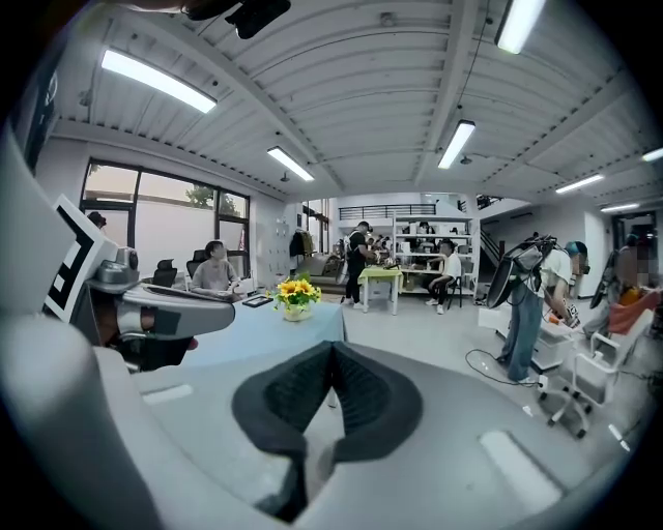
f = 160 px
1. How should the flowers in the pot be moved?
Grip the pot gently by its sides and keep it upright so the blooms aren't crushed.
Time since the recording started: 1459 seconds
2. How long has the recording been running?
1459 seconds
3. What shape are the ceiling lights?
Long, thin rectangles.
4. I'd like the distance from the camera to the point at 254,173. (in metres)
Maybe 3.12 m.
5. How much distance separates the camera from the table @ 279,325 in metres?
I'd say 0.60 m.
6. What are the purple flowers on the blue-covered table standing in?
The flowers are yellow; they're in a small pot.
